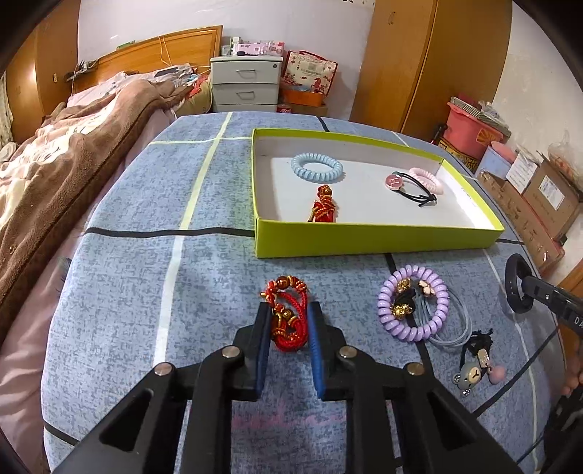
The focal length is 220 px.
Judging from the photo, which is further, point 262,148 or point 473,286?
point 262,148

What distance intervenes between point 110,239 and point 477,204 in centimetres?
39.5

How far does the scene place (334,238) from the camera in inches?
5.40

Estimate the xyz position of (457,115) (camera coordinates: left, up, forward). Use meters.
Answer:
(-0.805, 0.646, 0.687)

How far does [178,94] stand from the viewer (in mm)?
782

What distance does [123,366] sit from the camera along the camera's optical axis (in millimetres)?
87

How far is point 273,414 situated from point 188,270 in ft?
0.322

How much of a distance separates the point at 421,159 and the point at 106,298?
0.377 metres

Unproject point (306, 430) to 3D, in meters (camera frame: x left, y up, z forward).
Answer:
(-0.009, -0.090, 0.086)

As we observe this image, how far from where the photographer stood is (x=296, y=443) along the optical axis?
0.081 meters

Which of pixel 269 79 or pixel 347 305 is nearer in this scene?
pixel 347 305

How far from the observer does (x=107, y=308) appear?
104 millimetres

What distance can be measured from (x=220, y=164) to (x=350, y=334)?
20.0 centimetres

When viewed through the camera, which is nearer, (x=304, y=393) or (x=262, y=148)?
(x=304, y=393)

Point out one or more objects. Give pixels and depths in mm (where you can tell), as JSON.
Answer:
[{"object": "blue coil tie", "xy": [317, 167]}, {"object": "red cord bracelet", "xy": [324, 210]}, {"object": "bear charm tie", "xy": [474, 368]}, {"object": "purple coil tie", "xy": [412, 306]}, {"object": "green-walled box", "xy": [364, 241], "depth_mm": 144}, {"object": "brown blanket", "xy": [73, 153]}]

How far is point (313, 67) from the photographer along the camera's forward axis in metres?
1.130

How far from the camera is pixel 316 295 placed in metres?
0.136

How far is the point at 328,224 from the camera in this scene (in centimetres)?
12.6
